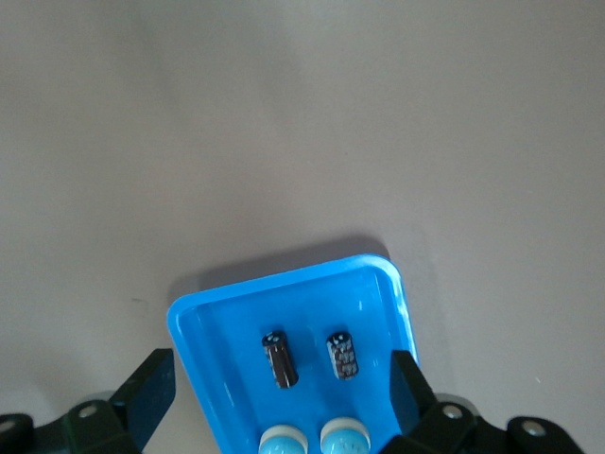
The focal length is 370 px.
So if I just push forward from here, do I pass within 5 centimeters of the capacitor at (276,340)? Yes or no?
No
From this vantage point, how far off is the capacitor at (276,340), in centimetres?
41.8
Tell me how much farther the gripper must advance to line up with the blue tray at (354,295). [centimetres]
25.6
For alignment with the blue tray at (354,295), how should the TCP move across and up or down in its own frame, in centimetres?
6.6 to the right, then 3.4 down
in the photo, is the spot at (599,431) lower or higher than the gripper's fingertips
Lower
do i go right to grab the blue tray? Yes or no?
Yes
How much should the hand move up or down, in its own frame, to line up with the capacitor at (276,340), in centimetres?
8.5 down
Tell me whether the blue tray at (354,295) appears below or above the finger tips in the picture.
Above
